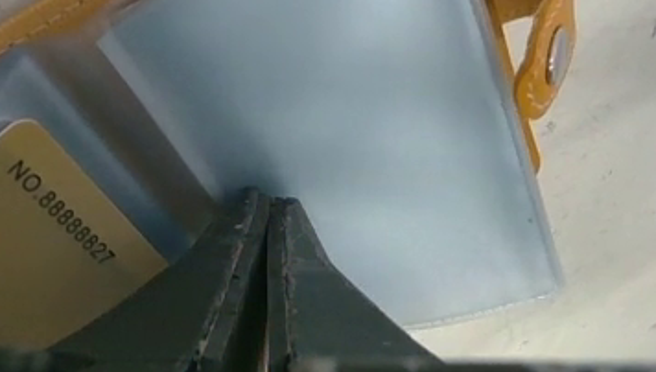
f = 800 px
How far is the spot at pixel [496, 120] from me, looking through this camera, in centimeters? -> 14.1 cm
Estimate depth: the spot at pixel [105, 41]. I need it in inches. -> 4.7 in
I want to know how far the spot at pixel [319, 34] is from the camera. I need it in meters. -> 0.128 m
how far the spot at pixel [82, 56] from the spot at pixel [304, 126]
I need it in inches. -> 1.5 in
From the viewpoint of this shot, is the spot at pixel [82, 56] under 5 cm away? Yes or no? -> No
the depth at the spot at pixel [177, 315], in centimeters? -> 8.8 cm
